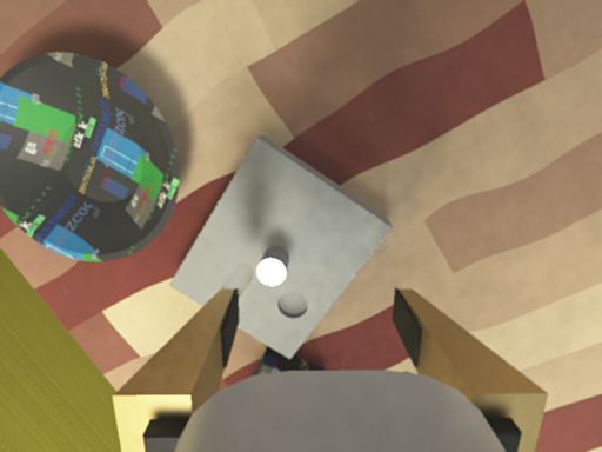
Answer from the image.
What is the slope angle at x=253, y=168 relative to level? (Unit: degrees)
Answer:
0
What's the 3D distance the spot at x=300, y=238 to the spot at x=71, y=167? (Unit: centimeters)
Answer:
14.3
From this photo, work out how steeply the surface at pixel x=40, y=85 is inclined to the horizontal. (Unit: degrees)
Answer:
39
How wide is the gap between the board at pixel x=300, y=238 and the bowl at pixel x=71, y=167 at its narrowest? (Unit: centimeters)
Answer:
1.9
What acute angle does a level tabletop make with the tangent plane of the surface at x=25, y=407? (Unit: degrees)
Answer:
90
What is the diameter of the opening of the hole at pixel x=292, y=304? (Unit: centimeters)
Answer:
1.8
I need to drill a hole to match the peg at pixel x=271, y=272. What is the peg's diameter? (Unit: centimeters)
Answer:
1.5
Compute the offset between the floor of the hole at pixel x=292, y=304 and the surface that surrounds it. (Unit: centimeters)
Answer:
0.5
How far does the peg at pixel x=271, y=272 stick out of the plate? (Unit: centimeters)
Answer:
2.0
